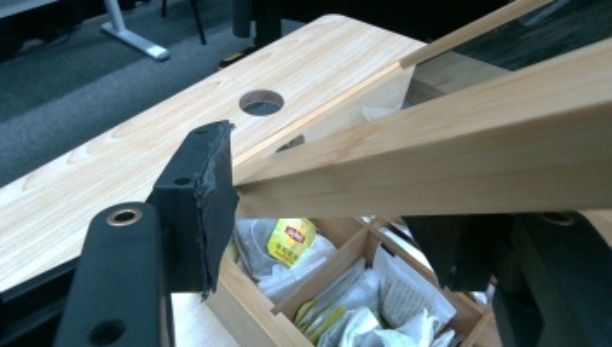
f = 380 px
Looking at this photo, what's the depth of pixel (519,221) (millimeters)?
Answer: Depth: 71mm.
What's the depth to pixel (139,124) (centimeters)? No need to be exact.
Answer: It's 38cm away.
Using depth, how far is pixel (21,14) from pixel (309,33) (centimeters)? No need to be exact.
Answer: Around 187cm.
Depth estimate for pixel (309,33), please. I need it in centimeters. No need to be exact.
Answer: Approximately 54cm.
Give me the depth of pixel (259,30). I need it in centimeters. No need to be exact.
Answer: About 151cm from the camera.
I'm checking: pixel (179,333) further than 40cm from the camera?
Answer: No.
